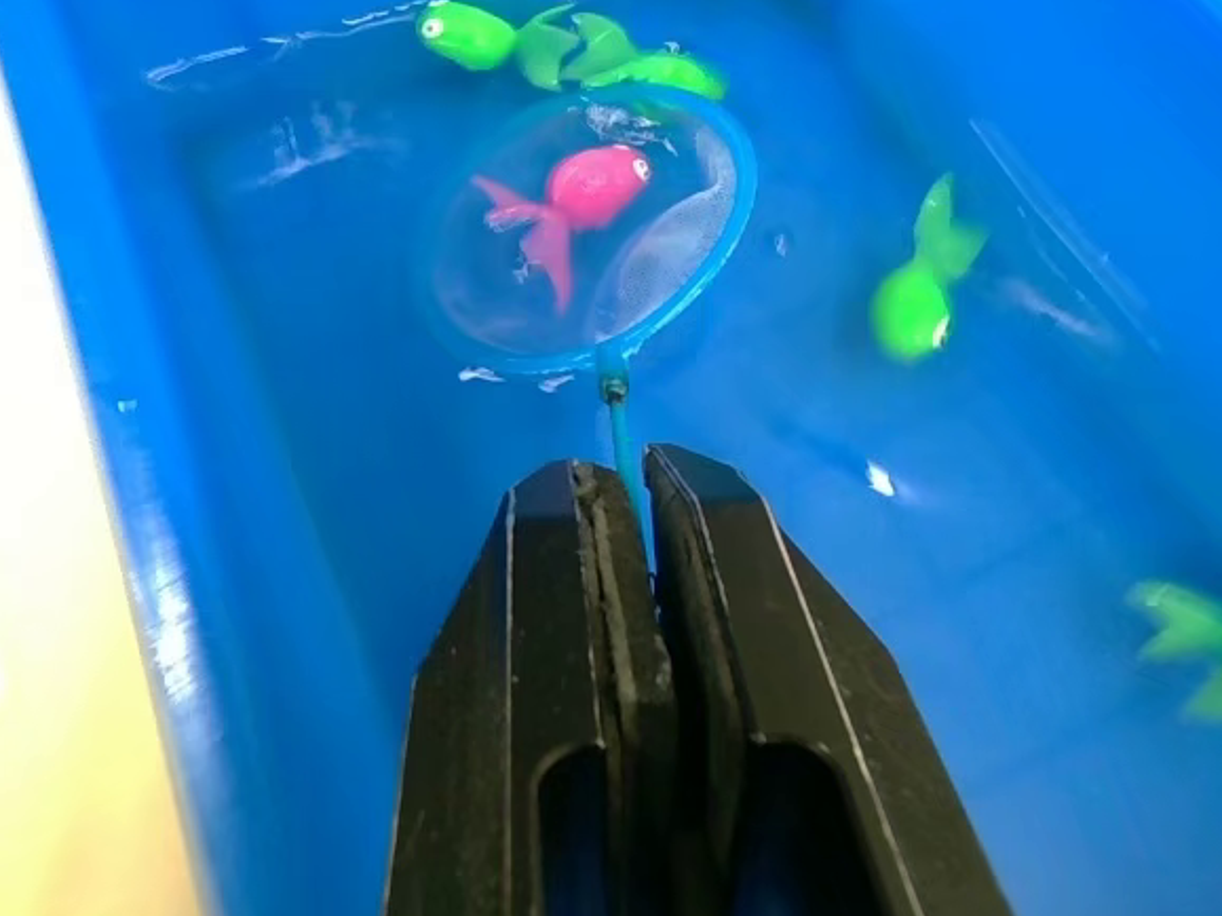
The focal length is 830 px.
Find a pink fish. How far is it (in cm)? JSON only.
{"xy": [575, 199], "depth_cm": 16.7}
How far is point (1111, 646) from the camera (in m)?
0.146
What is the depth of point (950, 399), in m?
0.167
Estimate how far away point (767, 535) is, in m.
0.071
